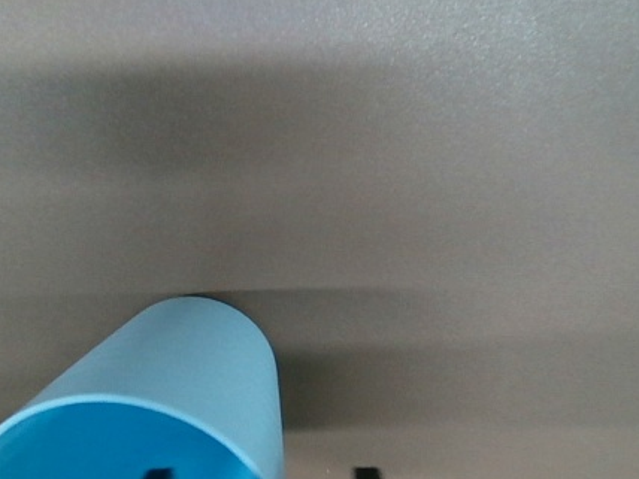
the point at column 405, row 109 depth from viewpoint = 18.3 centimeters
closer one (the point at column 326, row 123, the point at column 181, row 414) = The point at column 181, row 414
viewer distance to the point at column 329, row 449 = 22.0 centimeters
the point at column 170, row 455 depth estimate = 20.0 centimeters
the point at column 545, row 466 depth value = 22.0 centimeters
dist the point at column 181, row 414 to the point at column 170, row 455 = 8.5 centimeters
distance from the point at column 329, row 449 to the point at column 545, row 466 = 8.4 centimeters
